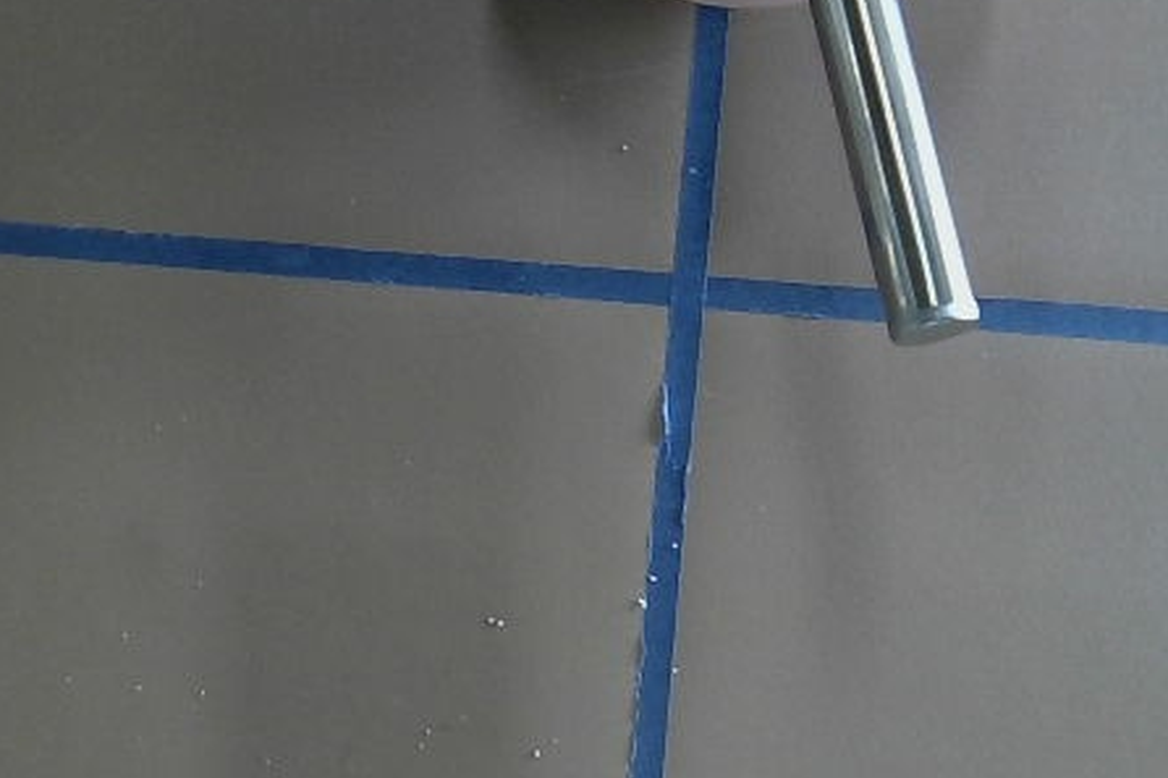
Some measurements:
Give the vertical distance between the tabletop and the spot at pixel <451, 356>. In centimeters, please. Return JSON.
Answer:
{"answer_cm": 0.0}
